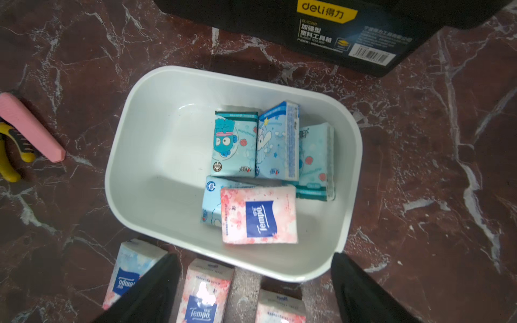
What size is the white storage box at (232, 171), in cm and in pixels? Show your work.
Physical span ≈ 24.5 cm
Endpoints: (112, 145), (354, 198)
Apparent span = √((354 - 112)² + (198 - 145)²) = 248 px
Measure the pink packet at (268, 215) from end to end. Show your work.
Physical span ≈ 7.1 cm
Endpoints: (221, 217), (295, 214)
Apparent span = √((295 - 221)² + (217 - 214)²) = 74 px
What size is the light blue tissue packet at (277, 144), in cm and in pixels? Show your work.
Physical span ≈ 7.0 cm
Endpoints: (277, 179), (278, 105)
Apparent span = √((278 - 277)² + (179 - 105)²) = 74 px
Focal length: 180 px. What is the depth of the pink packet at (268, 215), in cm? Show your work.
Distance = focal length · physical span / apparent span = 180 · 7.1 / 74 = 17.3 cm
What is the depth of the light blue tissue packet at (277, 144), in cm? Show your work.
Distance = focal length · physical span / apparent span = 180 · 7.0 / 74 = 17.0 cm
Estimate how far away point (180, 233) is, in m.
0.19
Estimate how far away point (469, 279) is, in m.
0.20
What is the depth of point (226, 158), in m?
0.21
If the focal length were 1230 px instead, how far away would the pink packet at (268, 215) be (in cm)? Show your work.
Distance = focal length · physical span / apparent span = 1230 · 7.1 / 74 = 118.0 cm
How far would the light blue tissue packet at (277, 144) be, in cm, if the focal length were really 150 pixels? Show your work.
Distance = focal length · physical span / apparent span = 150 · 7.0 / 74 = 14.2 cm
